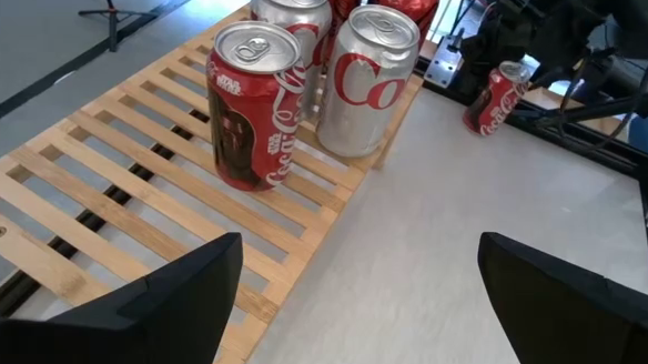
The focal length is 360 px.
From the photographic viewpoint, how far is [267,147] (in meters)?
0.259

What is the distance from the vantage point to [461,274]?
0.485 meters

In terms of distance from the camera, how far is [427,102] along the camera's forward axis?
26.95 inches

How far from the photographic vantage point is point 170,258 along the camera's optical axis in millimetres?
258

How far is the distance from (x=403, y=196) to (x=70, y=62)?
1.952 metres

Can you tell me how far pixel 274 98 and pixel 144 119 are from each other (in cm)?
17.0

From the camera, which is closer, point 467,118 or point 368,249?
point 368,249

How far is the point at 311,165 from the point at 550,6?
0.417 meters

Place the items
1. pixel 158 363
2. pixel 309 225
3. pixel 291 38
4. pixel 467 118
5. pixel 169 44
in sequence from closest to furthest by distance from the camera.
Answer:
pixel 158 363 → pixel 291 38 → pixel 309 225 → pixel 467 118 → pixel 169 44

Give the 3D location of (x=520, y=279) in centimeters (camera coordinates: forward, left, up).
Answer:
(8.4, -4.7, -2.3)

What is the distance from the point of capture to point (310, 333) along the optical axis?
0.409 metres

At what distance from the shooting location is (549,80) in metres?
0.539

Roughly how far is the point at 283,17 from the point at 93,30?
7.210 feet

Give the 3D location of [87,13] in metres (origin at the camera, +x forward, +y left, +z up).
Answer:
(2.004, 1.335, 0.947)

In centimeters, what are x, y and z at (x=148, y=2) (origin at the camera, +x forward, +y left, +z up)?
(219.1, 108.1, 110.1)

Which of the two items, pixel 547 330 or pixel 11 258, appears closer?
pixel 547 330

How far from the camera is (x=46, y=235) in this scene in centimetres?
26.6

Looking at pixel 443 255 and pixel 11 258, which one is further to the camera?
pixel 443 255

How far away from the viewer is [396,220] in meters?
0.519

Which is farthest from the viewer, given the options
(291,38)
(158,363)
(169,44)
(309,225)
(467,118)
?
(169,44)

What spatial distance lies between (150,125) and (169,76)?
0.078 metres

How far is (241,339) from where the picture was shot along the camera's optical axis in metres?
0.236

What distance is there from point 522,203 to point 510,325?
1.833 ft
